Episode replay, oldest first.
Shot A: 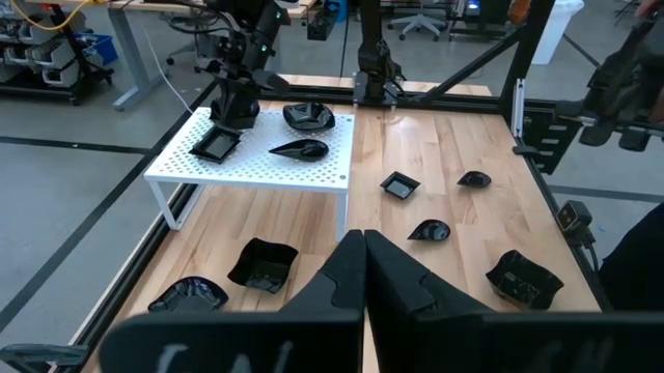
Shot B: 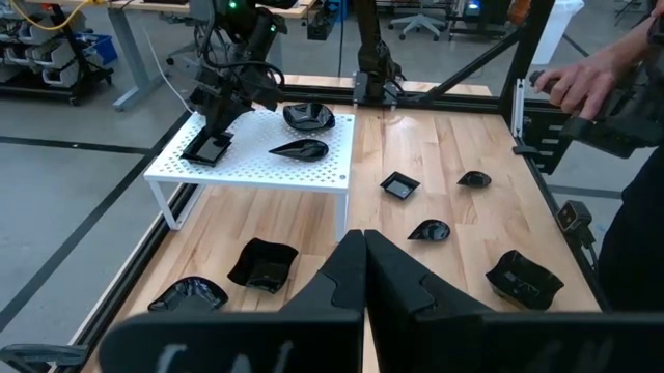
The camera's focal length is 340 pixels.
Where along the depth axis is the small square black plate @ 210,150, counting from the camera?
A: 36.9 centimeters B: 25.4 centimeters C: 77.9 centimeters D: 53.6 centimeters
D

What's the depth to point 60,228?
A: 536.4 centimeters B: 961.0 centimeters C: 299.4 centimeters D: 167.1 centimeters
D

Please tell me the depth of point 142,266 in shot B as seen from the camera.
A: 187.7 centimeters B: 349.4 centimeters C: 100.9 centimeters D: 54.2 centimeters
D

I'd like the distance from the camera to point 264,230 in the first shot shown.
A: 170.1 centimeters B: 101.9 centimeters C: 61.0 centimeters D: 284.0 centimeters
C

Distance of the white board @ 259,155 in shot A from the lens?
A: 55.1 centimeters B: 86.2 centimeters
A

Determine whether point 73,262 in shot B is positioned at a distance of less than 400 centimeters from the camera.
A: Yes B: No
A

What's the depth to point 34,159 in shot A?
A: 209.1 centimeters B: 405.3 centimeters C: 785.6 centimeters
A

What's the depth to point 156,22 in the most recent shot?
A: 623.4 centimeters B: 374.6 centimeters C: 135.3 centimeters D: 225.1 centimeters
B

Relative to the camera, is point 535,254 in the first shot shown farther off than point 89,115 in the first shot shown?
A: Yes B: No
B

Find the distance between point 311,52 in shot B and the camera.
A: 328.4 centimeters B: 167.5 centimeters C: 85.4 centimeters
A

